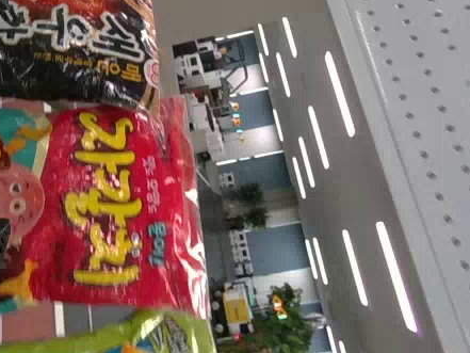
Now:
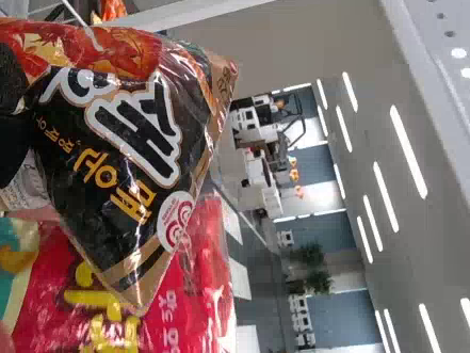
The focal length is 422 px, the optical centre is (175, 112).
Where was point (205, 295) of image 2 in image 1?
[175, 162]
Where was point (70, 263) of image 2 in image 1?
[77, 135]
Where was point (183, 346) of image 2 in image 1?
[162, 189]
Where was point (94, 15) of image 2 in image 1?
out of view
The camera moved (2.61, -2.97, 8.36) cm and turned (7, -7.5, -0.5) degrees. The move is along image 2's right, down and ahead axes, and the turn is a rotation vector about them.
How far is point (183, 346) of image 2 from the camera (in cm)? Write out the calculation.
Match in image 1: (162, 189)
Lens distortion: small
Corrected for the turn = (162, 189) rotated by (-7, 7.5, 0.5) degrees = (217, 244)
Parallax in y = 244 − 346 = -102 px
Pixels from centre = 244 − 112 = 132 px
Depth = (focal length × move down − pixels from centre × move ahead) ÷ parallax = (422 × (-2.97) − 132 × 8.36) ÷ (-102) = (-1253.34 − 1103.52) ÷ (-102) = -2356.86 ÷ (-102) = 23.1 cm
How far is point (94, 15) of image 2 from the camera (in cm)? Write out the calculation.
Match in image 1: out of view, so can't triangulate
Depth ≈ 110.9 cm
